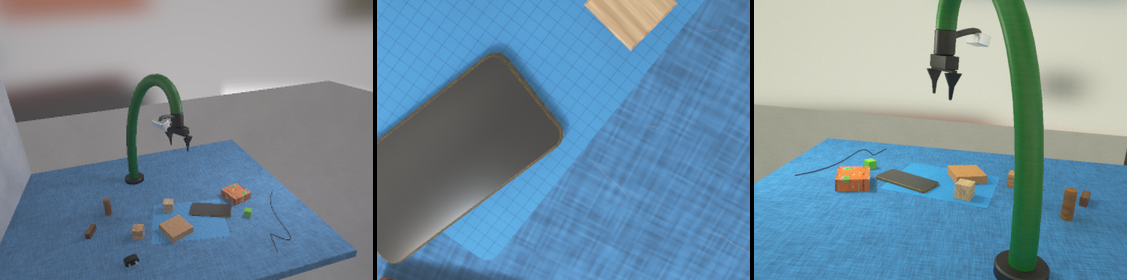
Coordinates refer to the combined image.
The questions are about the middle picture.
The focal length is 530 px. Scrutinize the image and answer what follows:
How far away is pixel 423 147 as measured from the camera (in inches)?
14.73

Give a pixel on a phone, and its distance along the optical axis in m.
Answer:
[445,158], 0.375 m

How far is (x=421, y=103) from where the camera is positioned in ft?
1.229

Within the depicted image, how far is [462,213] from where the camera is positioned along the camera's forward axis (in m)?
0.385

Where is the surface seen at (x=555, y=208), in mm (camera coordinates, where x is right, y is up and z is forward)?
(-5, -49, 389)

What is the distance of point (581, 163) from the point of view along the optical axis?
0.378 metres

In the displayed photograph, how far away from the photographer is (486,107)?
36.4cm

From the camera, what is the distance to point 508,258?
1.318 ft

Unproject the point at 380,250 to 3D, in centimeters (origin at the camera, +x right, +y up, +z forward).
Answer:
(-12.9, -7.8, 39.7)

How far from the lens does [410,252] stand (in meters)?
0.396

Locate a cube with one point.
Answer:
(631, 4)

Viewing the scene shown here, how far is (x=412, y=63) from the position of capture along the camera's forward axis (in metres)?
0.368
